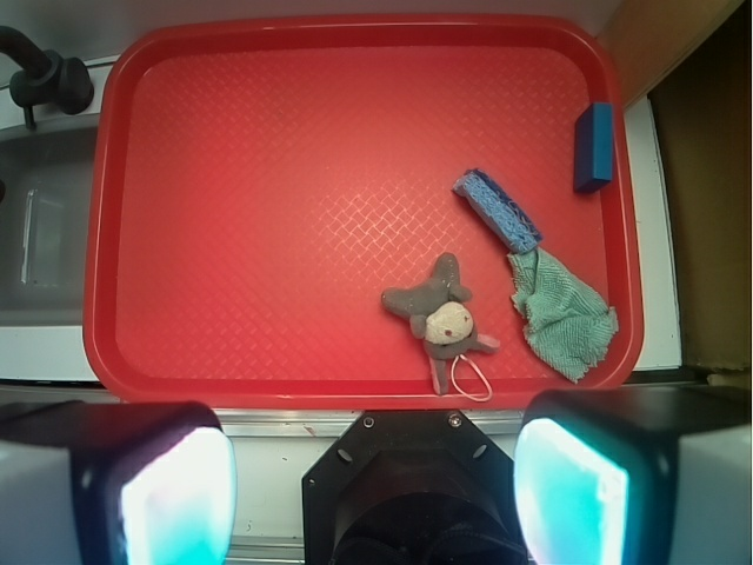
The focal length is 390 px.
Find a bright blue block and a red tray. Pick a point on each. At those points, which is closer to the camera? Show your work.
Bright blue block: pixel (594, 146), depth ≈ 28.3 cm
Red tray: pixel (295, 177), depth ≈ 31.4 cm
Comparison: 28.3 < 31.4
Closer to the camera: bright blue block
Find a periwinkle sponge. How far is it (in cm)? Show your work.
Position in the image: (498, 211)
Edge pixels: (464, 175), (534, 249)
Size in the image = √((534 − 464)² + (249 − 175)²) = 102 px
Actual size ≈ 7.5 cm
Distance from the camera = focal length × actual size / size in the image = 390 × 7.5 / 102 = 28.7 cm
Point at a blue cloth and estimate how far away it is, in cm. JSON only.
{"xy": [564, 313], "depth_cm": 27.6}
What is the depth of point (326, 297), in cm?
30.6
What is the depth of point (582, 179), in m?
0.292
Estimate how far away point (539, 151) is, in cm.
31.0
